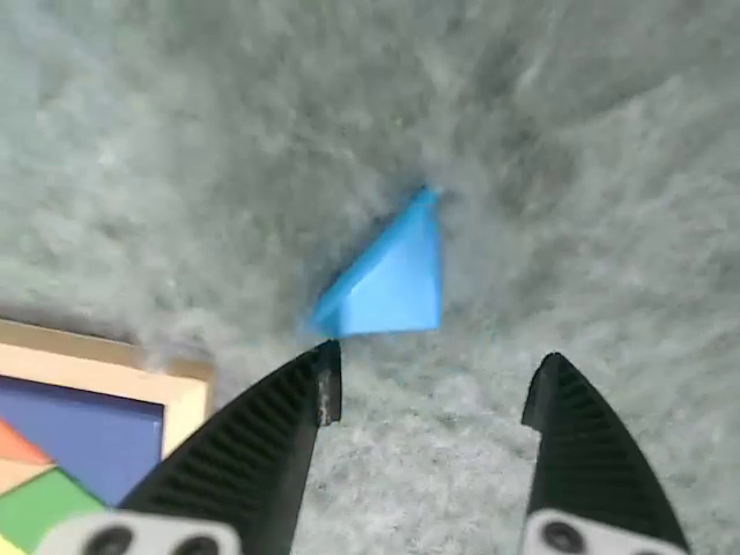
The square wooden tray near (x=71, y=342) and the grey felt-covered counter near (x=577, y=138): which is further from the camera? square wooden tray
Work out how far the spot at (x=668, y=537) is from the camera's viewpoint. Measure in millimeters. Digits only. 75
Estimate depth: the spot at (x=335, y=527). Measure in millimeters. Digits only. 173
What is the true 3D distance from the square wooden tray near (x=71, y=342) to the grey felt-covered counter near (x=577, y=138)? Measure in millimeters. Digits only. 133
Report the point-to-point distance between the spot at (x=335, y=527) and the spot at (x=27, y=297). Measure in millimeters. Digits only. 115
Would the spot at (x=659, y=405) be more than 64 mm from the camera in this shot? Yes.
